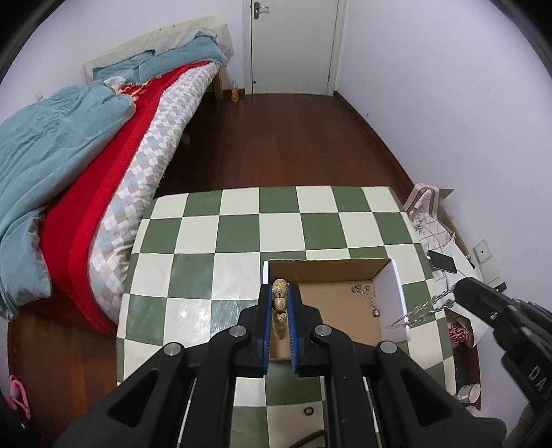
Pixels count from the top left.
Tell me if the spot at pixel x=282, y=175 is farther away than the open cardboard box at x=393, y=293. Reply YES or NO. YES.
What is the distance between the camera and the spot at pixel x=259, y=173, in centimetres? 112.0 centimetres.
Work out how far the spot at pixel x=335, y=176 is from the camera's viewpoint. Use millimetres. 1137 millimetres.
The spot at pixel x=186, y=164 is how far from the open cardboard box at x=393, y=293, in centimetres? 126.2 centimetres.
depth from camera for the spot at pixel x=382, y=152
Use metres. 1.293 metres.
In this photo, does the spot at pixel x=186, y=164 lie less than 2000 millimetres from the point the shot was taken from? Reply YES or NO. YES.
